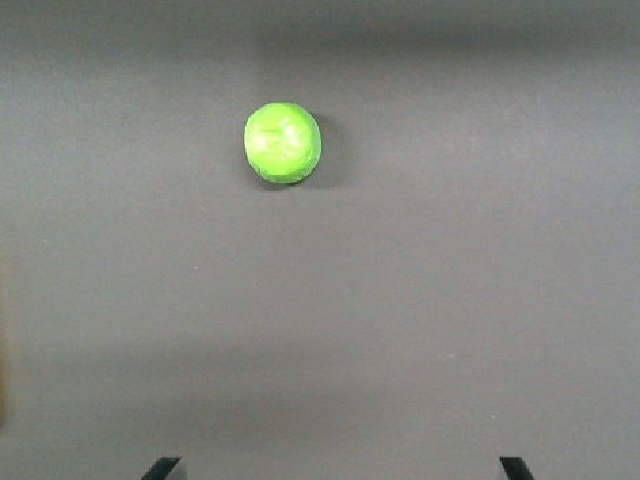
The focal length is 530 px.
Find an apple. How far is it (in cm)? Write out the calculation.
Pixel: (284, 143)
Edges: (282, 102), (282, 183)
Size in pixels = 183 - 102 = 81 px
True size ≈ 7.3 cm
Distance from the camera = focal length × true size / size in pixels = 530 × 7.3 / 81 = 47.8 cm
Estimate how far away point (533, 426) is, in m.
0.595
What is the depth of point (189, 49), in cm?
52.8
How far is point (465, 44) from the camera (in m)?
0.527
